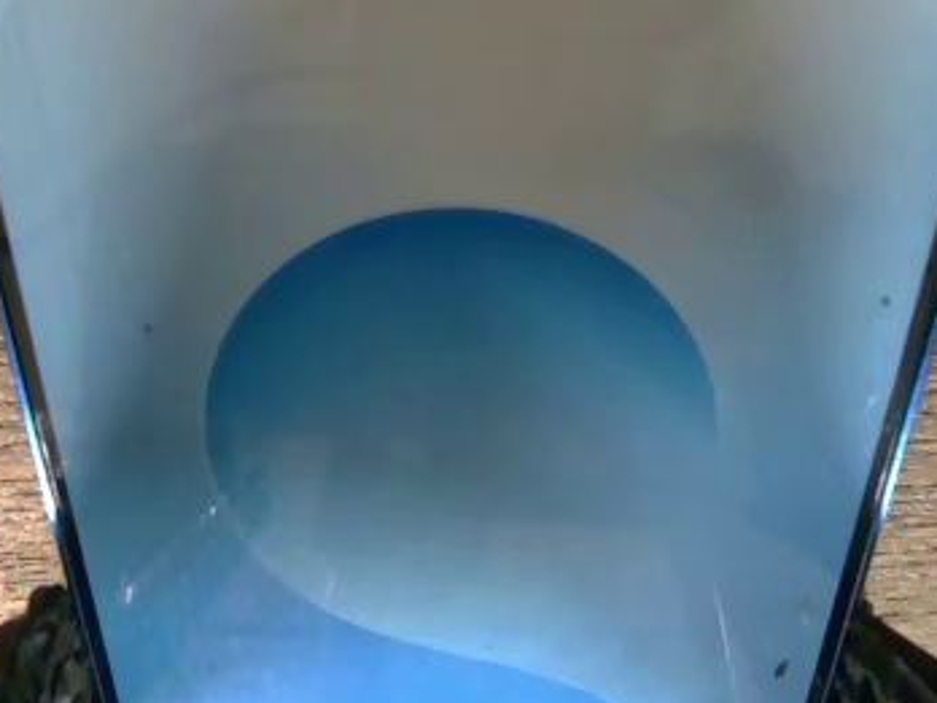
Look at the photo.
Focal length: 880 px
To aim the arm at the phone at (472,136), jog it 0.1cm to the right and 5.8cm up.
